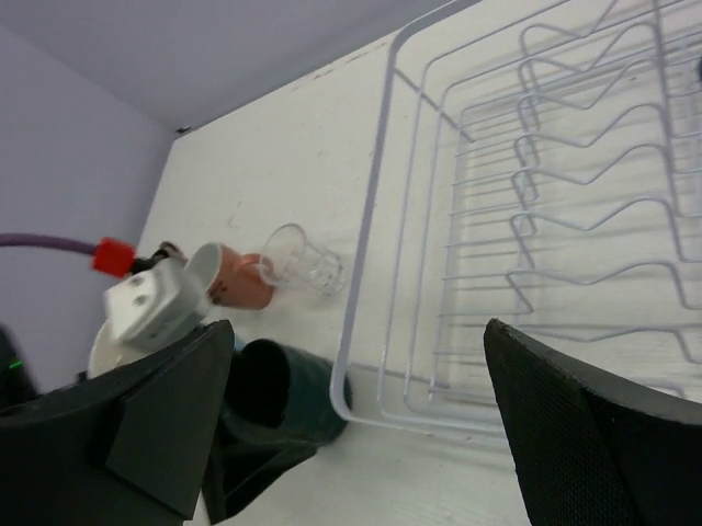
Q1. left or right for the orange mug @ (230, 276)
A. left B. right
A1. A

